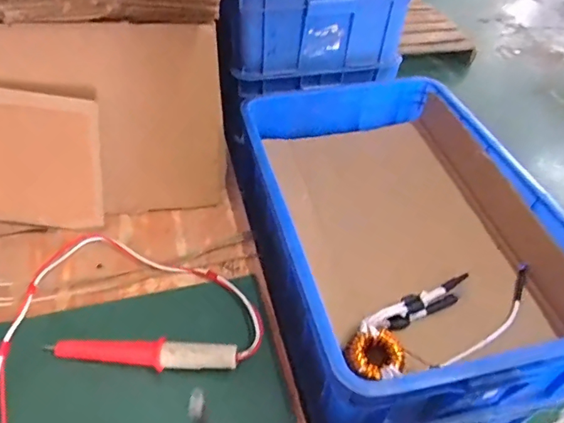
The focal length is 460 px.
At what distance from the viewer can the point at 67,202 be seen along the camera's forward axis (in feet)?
2.428

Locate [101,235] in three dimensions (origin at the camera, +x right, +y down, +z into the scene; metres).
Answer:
(-0.306, 0.040, 0.766)

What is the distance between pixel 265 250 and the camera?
0.823 meters

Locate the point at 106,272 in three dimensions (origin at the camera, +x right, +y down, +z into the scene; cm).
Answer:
(-27.7, 9.6, 71.5)

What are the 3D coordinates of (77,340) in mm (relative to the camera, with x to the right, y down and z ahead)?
(-278, 175, 612)

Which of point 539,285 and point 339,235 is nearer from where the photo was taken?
point 539,285

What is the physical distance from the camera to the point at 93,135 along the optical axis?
70.1cm

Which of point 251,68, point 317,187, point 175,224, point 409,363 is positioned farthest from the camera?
point 251,68

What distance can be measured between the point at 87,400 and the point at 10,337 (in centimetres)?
13.5

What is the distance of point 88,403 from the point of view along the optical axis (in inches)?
22.45

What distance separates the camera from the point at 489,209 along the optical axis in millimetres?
801

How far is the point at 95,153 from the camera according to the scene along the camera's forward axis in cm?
71.4

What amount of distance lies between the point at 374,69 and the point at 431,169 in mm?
299

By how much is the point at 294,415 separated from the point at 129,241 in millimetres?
387

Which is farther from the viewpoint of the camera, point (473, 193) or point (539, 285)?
point (473, 193)

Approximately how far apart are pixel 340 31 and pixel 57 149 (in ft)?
2.101

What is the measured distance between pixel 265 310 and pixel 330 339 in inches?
6.71

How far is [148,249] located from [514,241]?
23.17 inches

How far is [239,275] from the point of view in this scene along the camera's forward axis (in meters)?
0.727

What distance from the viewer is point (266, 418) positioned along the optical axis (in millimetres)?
573

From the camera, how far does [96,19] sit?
0.674 metres

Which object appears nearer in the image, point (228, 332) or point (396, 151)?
point (228, 332)

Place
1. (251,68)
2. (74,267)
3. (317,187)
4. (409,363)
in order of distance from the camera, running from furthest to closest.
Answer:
1. (251,68)
2. (317,187)
3. (74,267)
4. (409,363)
